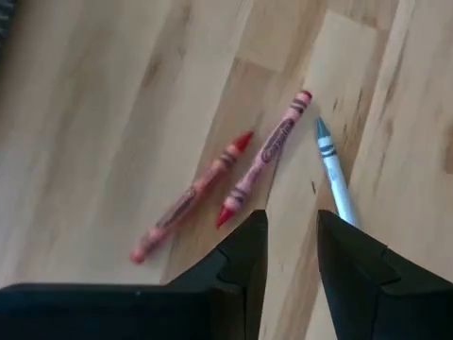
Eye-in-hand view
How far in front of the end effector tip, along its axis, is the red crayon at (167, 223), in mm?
about 49 mm
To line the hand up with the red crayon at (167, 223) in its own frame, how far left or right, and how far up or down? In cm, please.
left 6.4 cm, down 2.7 cm
